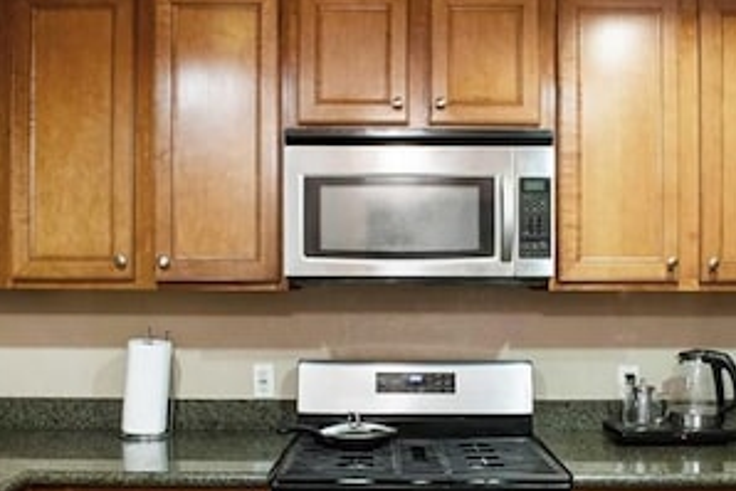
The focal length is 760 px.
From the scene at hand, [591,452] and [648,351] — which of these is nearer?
[591,452]

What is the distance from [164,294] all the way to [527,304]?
1.25m

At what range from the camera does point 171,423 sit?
259 cm

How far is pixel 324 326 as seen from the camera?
104 inches

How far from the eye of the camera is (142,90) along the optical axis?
2396 mm

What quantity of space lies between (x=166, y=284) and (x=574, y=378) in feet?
4.54

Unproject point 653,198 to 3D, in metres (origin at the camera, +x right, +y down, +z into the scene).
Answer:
(0.88, -0.14, 2.29)

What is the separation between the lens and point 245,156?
92.6 inches

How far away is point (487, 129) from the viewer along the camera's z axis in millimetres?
2293

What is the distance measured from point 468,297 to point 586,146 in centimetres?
66

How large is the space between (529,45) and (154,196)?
1226 mm

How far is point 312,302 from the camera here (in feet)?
8.67

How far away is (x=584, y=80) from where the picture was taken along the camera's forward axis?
231 centimetres

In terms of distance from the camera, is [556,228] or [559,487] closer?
[559,487]

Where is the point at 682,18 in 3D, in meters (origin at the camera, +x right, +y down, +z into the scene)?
(0.98, -0.70, 2.32)

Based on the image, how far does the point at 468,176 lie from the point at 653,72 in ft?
2.20

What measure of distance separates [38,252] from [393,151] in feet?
3.70

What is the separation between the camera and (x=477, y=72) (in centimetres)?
232

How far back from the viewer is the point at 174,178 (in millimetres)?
2364

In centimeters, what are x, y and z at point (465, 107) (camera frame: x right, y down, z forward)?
(30, -41, 231)
